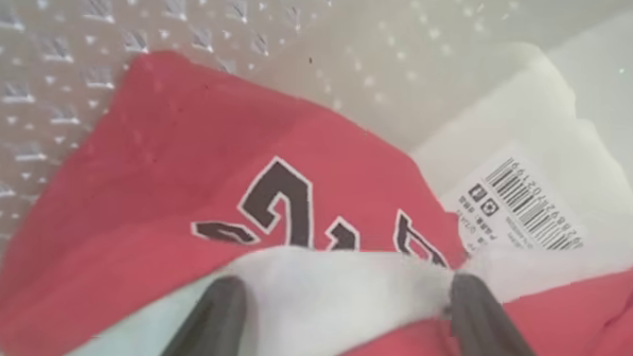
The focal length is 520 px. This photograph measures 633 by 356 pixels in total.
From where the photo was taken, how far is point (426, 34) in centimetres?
16.4

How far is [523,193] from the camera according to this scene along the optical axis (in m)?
0.168

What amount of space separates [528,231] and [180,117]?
0.371ft

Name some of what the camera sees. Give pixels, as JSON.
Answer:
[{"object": "clothing", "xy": [164, 171]}]

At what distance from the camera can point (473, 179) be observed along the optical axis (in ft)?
0.557

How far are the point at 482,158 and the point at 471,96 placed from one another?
0.021 meters

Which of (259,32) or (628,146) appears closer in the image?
(259,32)

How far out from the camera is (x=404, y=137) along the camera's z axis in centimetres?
17.0

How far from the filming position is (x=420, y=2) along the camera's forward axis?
16.0 cm

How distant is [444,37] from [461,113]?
0.025 m

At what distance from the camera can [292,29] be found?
5.90 inches

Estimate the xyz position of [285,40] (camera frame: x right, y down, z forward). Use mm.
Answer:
(-9, -38, 152)

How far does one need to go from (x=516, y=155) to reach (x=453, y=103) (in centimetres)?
2.8

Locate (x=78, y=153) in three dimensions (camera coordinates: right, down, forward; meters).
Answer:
(-0.057, -0.006, 0.131)

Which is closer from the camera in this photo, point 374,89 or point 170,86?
point 170,86

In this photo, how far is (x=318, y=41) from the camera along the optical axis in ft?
0.514

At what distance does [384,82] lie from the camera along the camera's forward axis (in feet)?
0.542
